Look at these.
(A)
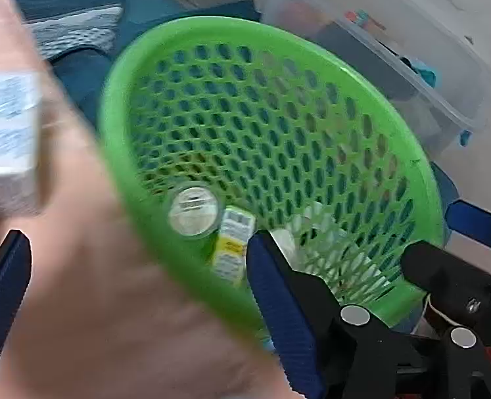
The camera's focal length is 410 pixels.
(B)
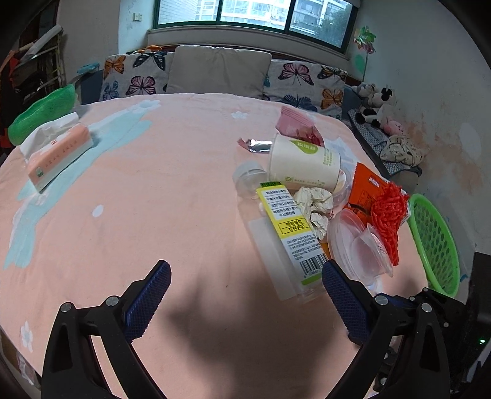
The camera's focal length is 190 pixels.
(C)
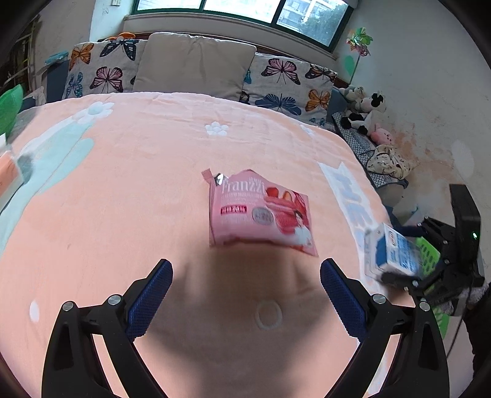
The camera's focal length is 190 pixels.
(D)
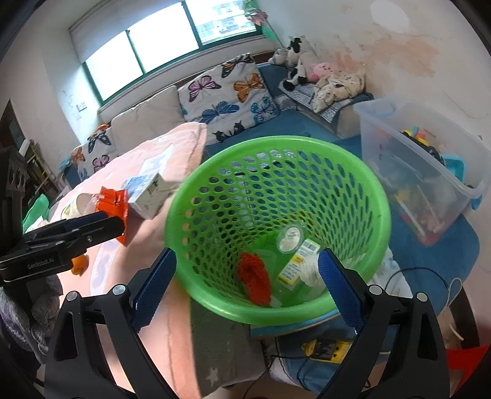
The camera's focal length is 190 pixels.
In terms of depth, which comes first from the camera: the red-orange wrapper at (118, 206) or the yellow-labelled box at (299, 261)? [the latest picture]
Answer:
red-orange wrapper
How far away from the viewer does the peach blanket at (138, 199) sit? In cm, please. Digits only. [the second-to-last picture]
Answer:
17.3
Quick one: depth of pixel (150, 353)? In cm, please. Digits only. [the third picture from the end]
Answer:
11.3
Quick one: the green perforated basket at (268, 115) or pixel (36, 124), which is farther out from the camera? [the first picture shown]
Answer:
green perforated basket at (268, 115)
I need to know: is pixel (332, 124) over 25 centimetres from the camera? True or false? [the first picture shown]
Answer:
true
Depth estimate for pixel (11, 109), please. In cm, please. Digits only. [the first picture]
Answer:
16.0
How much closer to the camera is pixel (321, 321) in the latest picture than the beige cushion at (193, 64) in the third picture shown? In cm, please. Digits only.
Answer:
42.1
